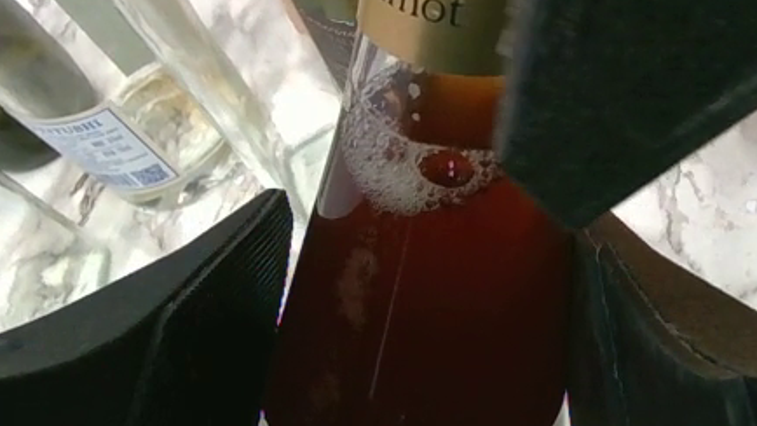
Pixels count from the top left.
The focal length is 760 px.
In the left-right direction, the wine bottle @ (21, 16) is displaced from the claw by 15 centimeters to the left.
